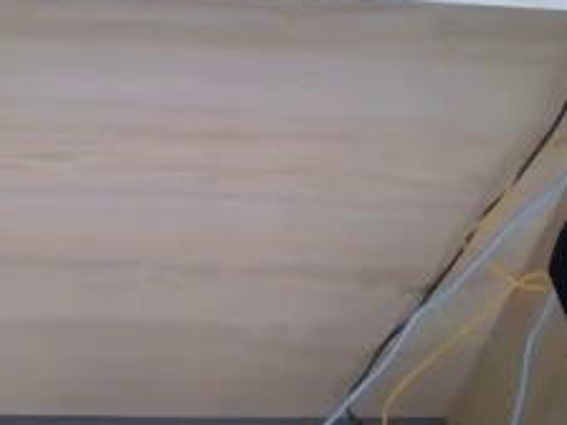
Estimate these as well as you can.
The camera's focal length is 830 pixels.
**i need the depth for point (436, 26)
(Unit: meters) Number only.**
0.853

**Work out which of point (398, 206) and point (292, 375) is closer to the camera.**
point (398, 206)

**Work out whether point (396, 112) or point (180, 383) is the more distant one.**
point (180, 383)

**How far is point (59, 18) from where the picture was taken? (Unit: meters) Number only.**
0.781

**From the camera, how far is point (370, 147)? (Unit: meters) Number only.**
0.939

